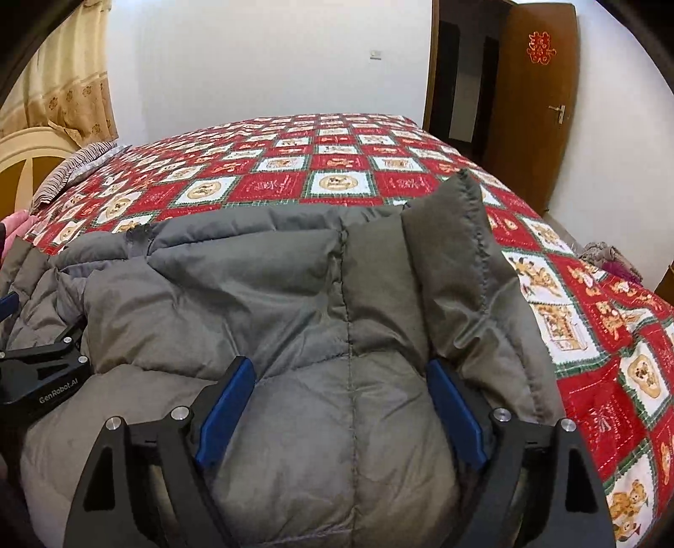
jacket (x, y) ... 447,228
